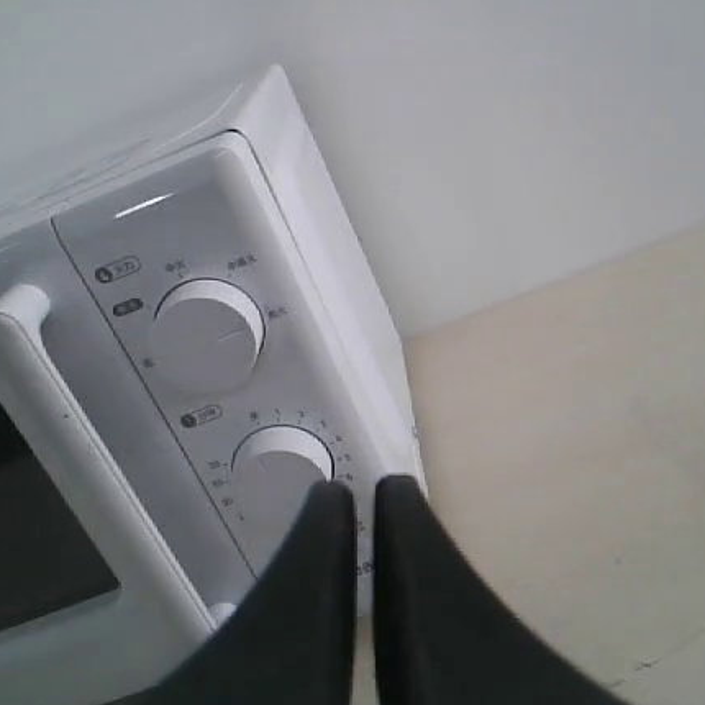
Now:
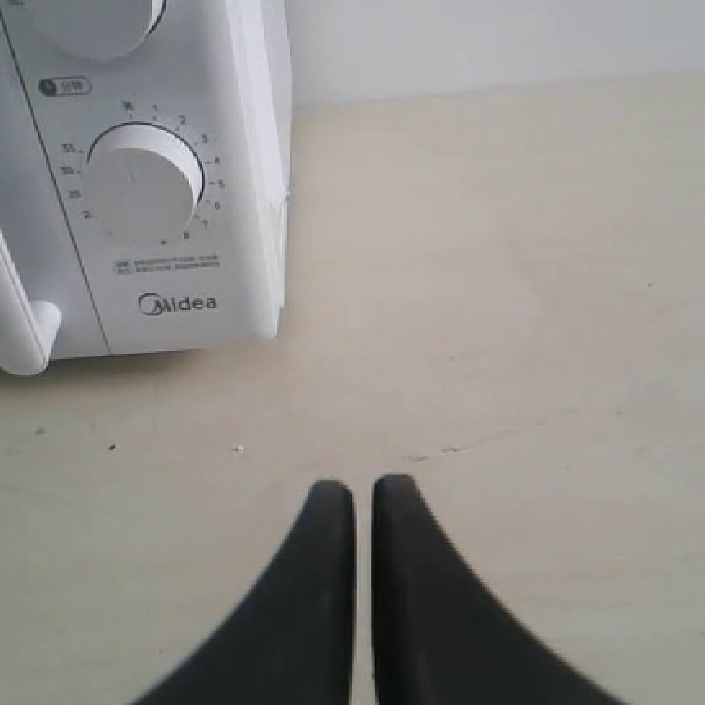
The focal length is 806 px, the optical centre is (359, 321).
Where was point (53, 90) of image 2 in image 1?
[193, 422]
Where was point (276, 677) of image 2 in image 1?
on the gripper
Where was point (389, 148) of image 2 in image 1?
[499, 356]
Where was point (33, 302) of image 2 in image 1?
[211, 606]
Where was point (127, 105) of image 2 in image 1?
[253, 416]
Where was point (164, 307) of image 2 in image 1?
hidden
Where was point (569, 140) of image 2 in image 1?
[670, 300]
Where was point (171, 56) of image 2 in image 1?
[279, 367]
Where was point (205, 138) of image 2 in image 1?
[324, 423]
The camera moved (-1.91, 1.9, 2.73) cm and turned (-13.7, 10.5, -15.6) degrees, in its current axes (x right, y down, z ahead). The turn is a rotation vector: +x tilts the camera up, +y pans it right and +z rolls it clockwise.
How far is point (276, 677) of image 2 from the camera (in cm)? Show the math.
Same point in image 1: it moves with the camera, so can't triangulate
Depth ≈ 6.9 cm
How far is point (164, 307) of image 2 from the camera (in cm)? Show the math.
Same point in image 1: hidden, so can't triangulate
Depth ≈ 37.3 cm
